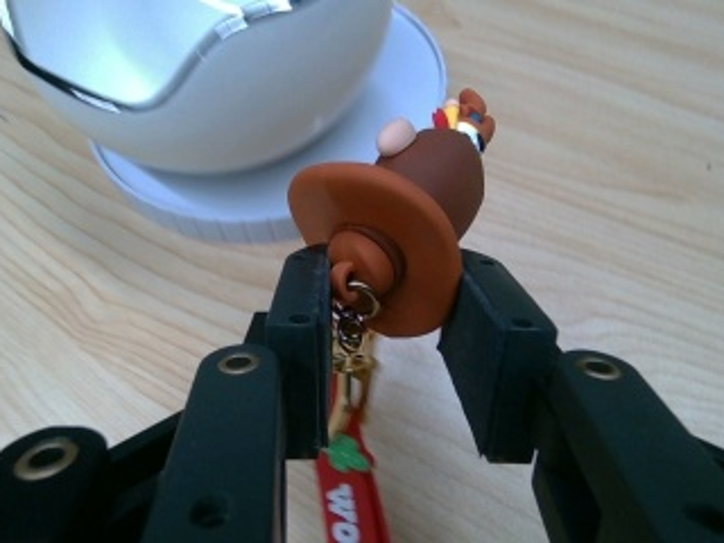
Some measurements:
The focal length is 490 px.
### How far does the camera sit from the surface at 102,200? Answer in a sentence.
The camera sees the surface at 102,200 at a depth of 21.5 cm.

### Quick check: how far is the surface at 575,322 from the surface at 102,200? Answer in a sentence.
Going straight from the surface at 575,322 to the surface at 102,200 covers 20.2 cm.

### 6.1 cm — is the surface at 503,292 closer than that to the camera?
No.

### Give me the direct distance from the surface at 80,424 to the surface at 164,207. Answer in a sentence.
The 3D distance between the surface at 80,424 and the surface at 164,207 comes to 8.5 cm.

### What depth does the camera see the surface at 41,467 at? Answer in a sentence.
The z-distance from the camera to the surface at 41,467 is 5.6 cm.

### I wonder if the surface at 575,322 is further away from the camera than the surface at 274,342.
Yes.

